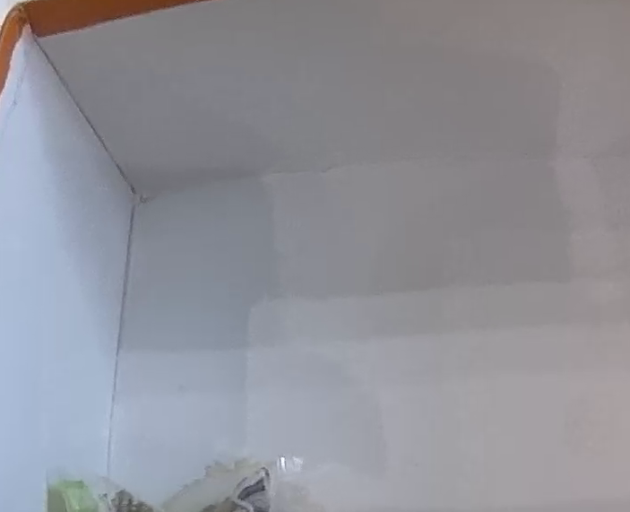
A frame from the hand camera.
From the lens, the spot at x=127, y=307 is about 261 mm away.
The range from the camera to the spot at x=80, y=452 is 207 mm.
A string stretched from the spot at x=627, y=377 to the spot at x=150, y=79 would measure 198 mm.
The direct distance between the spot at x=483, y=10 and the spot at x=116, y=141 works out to 145 mm.
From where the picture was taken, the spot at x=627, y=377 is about 225 mm away.
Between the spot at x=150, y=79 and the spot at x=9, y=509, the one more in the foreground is the spot at x=9, y=509.
